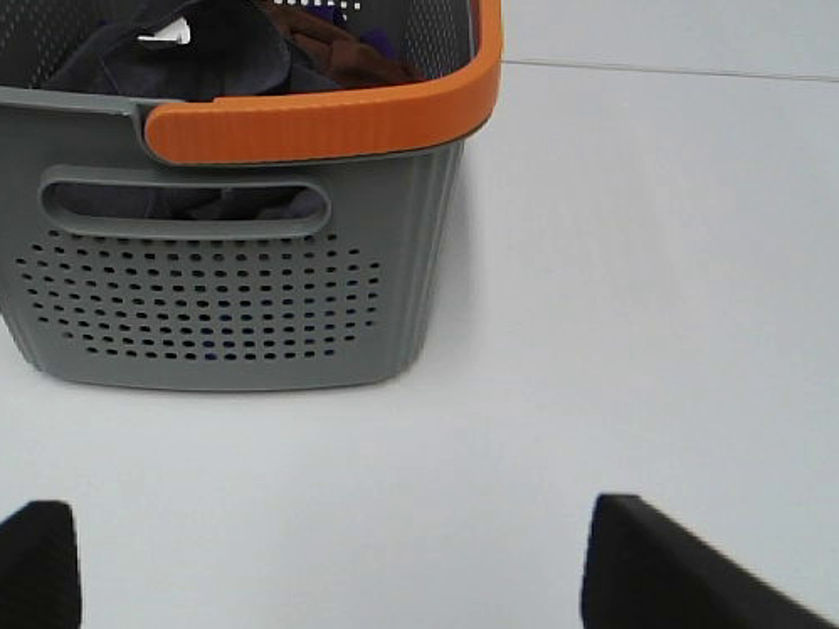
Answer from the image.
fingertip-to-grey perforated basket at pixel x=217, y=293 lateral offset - 4.9 cm to the left
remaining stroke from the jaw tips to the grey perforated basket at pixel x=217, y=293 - 27.1 cm
